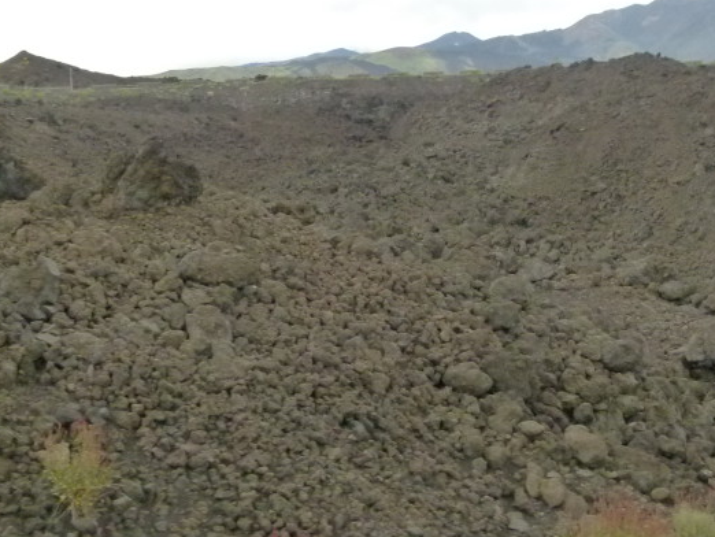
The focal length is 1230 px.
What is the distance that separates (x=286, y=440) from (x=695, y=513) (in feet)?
8.00

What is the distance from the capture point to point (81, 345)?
670cm

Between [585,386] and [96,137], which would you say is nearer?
[585,386]

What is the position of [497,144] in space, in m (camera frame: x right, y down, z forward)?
(2.55, -2.25, 22.14)

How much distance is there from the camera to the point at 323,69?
71.2 metres

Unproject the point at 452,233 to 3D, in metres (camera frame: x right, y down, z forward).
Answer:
(1.30, -0.47, 16.63)

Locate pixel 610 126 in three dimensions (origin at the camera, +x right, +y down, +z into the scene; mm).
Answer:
(4380, -2457, 21075)

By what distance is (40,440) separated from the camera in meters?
5.96

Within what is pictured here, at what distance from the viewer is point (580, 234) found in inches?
705

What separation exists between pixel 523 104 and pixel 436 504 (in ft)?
59.2

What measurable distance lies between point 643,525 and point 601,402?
5.74ft

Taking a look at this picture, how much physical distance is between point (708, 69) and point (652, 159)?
625cm

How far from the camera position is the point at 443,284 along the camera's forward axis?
8.99 meters

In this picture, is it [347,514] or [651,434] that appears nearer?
[347,514]

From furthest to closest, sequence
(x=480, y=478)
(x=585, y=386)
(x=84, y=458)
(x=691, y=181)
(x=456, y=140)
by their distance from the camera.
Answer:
(x=456, y=140), (x=691, y=181), (x=585, y=386), (x=480, y=478), (x=84, y=458)

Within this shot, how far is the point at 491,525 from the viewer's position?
6.51 metres

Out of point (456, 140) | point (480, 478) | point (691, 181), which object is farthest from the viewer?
point (456, 140)

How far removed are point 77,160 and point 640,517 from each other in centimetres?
1330

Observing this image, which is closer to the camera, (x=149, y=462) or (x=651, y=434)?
(x=149, y=462)

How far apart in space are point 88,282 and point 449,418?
2285mm

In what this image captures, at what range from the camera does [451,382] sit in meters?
7.60

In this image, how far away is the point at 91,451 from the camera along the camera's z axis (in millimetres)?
5860

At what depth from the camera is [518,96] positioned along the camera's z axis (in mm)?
24258
